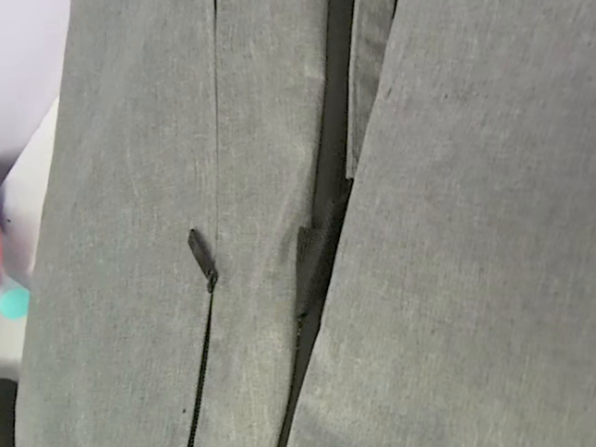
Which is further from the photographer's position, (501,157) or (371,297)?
(371,297)

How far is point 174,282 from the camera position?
335 millimetres

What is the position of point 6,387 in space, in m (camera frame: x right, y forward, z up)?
(-0.226, 0.569, -0.127)

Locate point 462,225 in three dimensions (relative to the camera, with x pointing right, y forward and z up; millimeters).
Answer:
(58, 212, -1)

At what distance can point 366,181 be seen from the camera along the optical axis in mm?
249

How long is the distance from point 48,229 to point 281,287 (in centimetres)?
25.0

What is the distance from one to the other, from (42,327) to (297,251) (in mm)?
248

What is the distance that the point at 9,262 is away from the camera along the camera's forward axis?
64.5 cm

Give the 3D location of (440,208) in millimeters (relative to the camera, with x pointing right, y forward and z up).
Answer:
(53, 221, 5)

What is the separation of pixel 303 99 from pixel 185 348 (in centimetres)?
12.7

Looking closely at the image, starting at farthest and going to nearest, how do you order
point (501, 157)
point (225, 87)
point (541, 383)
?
point (225, 87), point (501, 157), point (541, 383)

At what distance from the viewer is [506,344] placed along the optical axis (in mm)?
190

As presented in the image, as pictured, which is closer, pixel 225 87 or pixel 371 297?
pixel 371 297

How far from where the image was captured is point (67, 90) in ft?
1.646

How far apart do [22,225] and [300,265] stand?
44.3 centimetres

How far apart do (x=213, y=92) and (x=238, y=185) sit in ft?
0.163

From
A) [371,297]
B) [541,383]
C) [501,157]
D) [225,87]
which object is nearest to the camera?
[541,383]

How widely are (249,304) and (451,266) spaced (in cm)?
11.0

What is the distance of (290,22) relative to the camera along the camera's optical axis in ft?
0.962

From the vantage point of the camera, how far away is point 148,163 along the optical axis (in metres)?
0.371

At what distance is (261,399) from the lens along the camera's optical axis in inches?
10.86

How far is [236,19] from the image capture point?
12.77 inches
